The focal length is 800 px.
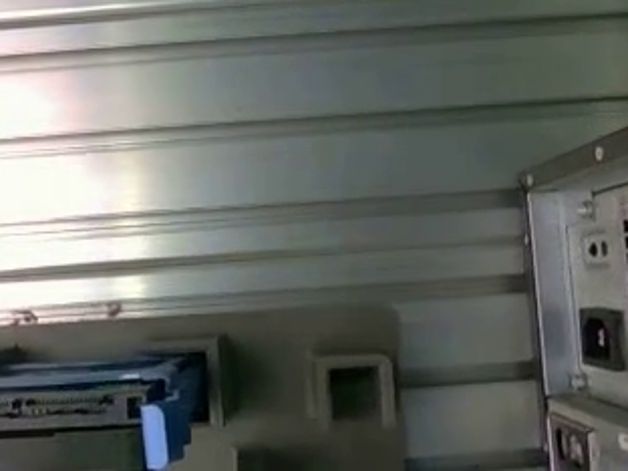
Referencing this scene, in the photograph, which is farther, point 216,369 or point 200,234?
point 200,234

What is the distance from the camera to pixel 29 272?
1.170 feet

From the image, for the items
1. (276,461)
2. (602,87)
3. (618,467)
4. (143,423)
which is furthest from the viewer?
(602,87)

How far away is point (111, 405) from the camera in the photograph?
20.5 centimetres

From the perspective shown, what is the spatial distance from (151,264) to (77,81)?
0.092 meters

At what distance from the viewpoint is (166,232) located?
1.188ft

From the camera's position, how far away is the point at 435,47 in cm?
37.6

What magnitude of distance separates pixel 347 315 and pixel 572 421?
0.103m

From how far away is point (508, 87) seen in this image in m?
0.377

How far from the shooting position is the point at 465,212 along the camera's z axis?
0.372 meters

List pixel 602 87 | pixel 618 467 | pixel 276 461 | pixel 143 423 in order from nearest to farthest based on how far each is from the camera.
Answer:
1. pixel 143 423
2. pixel 618 467
3. pixel 276 461
4. pixel 602 87

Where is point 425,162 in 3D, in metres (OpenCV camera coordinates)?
(0.050, -0.034, 0.372)

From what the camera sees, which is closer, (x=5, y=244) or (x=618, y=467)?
(x=618, y=467)

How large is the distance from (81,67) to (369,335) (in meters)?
0.181

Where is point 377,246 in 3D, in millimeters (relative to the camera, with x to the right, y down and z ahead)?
(28, 5, 368)

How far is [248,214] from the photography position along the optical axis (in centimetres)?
36.6

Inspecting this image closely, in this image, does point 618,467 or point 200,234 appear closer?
point 618,467

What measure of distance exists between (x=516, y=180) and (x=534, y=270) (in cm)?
4.3

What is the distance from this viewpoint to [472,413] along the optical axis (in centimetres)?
36.6

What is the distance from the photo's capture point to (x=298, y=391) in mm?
356

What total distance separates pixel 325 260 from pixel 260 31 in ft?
0.362

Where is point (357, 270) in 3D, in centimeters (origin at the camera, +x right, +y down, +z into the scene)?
(1.9, 1.6, 36.7)

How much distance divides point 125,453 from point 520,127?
0.815ft
